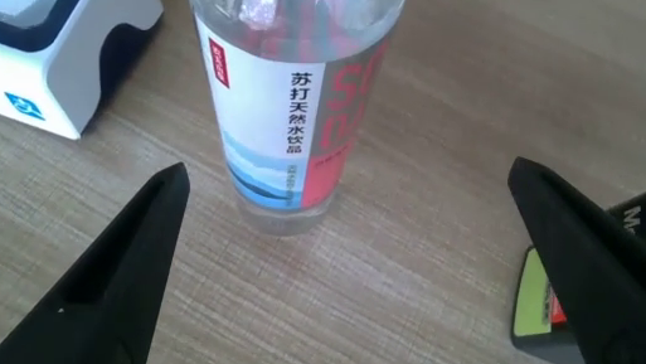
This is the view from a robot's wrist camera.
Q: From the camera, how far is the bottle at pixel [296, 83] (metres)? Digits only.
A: 0.103
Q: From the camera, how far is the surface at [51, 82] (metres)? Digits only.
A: 0.197
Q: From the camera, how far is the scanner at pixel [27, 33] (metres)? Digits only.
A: 0.194
